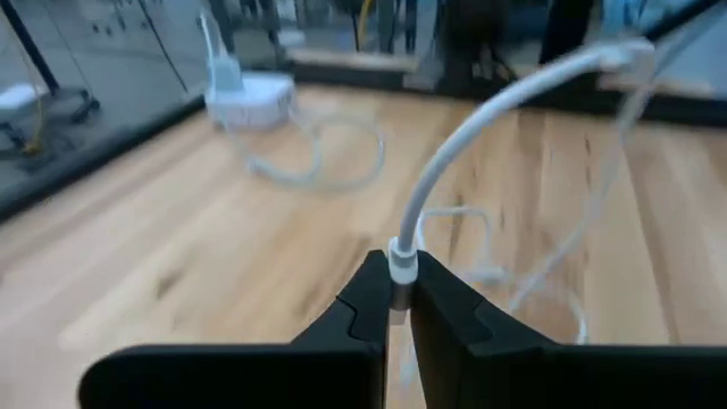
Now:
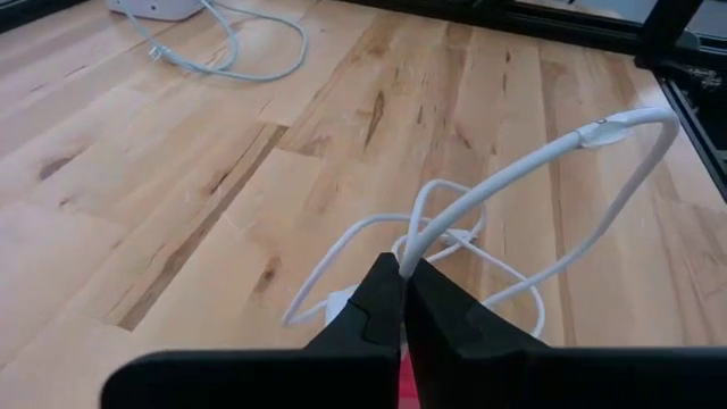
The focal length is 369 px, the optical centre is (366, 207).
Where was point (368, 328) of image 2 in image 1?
on the gripper
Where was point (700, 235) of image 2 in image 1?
out of view
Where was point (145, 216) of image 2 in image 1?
hidden
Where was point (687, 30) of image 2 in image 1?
out of view
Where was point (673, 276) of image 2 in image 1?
out of view
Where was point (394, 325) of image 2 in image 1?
on the gripper
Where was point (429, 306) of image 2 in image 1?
on the gripper
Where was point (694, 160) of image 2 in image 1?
out of view
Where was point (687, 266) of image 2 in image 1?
out of view
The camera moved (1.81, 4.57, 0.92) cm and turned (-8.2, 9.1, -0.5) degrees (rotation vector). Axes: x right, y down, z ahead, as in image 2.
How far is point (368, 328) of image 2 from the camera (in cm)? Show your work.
In image 1: it moves with the camera, so can't triangulate
Depth by eye ~ 6.2 cm
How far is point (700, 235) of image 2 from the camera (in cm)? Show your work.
In image 1: out of view, so can't triangulate
Depth by eye ~ 25.1 cm
